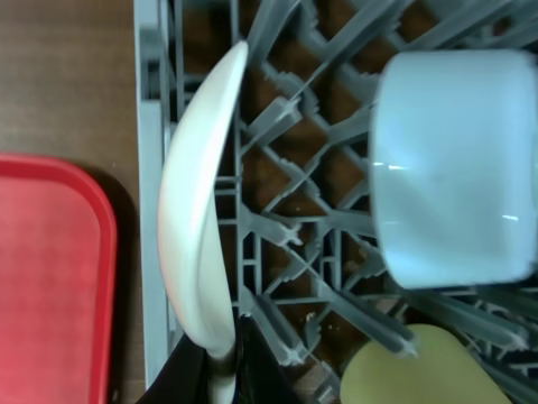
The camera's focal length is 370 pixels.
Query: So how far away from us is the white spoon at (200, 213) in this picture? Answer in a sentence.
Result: Measured from the camera, the white spoon at (200, 213) is 7.4 centimetres away.
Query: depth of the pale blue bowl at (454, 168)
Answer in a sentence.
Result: The range from the camera to the pale blue bowl at (454, 168) is 13.9 centimetres.
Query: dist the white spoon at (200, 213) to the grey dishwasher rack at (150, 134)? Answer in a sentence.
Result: A string stretched from the white spoon at (200, 213) to the grey dishwasher rack at (150, 134) would measure 8.2 centimetres.
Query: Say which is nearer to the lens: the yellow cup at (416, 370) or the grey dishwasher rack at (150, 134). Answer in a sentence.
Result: Of the yellow cup at (416, 370) and the grey dishwasher rack at (150, 134), the camera is closer to the grey dishwasher rack.
